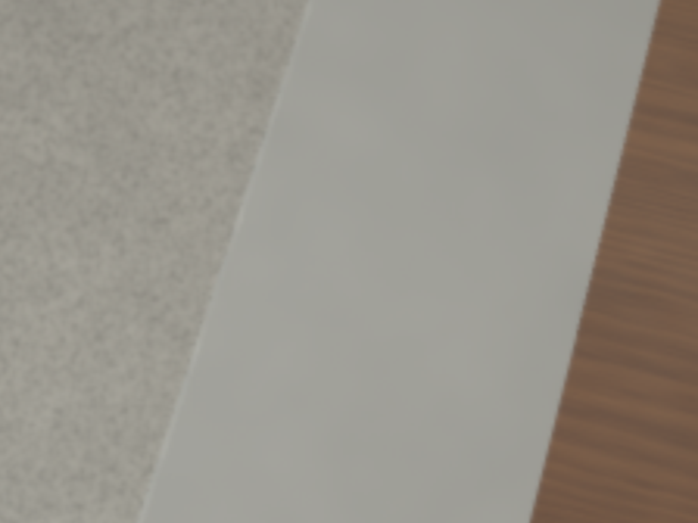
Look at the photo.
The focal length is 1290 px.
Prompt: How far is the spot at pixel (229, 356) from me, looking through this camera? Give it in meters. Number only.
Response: 0.346

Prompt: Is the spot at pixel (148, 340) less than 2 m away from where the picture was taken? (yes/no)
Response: yes

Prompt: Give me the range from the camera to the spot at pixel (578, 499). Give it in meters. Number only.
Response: 0.323

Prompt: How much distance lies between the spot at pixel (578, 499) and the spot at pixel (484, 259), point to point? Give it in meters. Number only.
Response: 0.072

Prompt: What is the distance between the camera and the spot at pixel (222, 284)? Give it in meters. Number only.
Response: 0.355

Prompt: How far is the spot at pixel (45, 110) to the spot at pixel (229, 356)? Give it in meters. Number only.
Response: 0.933

